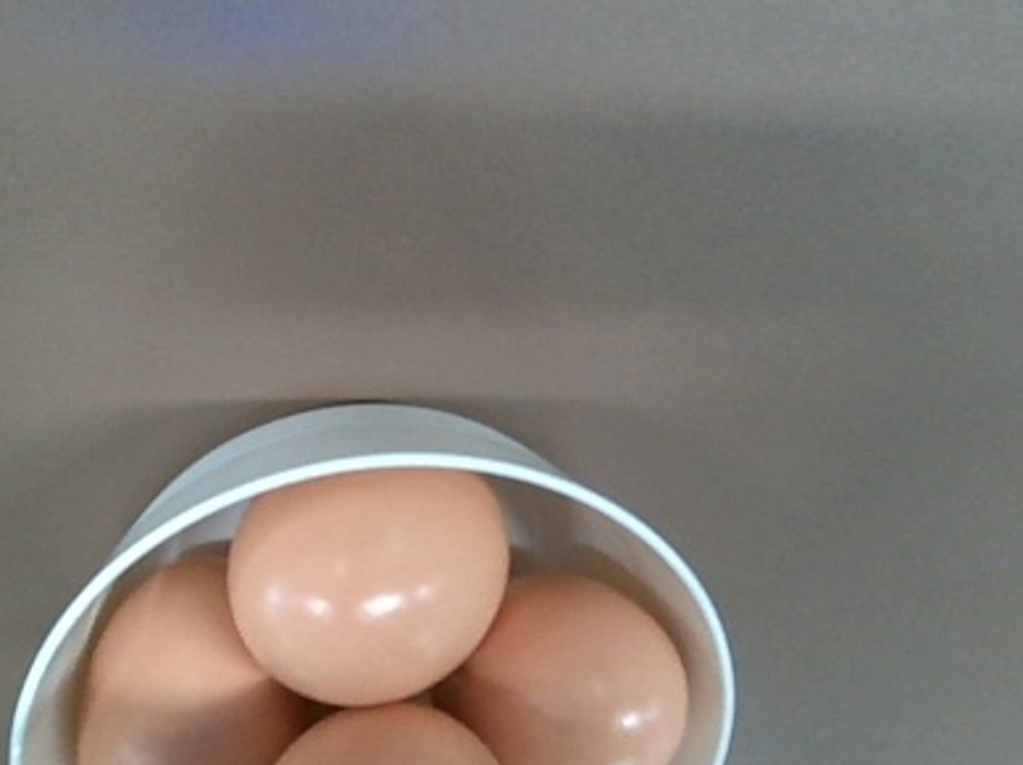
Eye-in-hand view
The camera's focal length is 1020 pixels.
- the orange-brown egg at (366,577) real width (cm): 4.0
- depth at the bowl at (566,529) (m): 0.186
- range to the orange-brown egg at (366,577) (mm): 143
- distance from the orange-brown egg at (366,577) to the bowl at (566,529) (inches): 2.2
